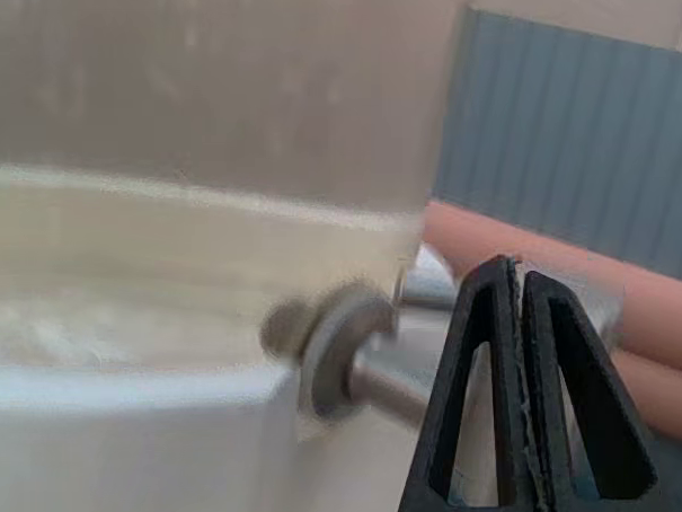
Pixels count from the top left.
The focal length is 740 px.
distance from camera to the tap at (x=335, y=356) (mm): 182
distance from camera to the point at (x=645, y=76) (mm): 1027
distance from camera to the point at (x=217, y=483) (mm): 167
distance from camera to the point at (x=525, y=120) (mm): 1133
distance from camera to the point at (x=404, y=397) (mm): 178
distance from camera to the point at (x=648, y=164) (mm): 1034
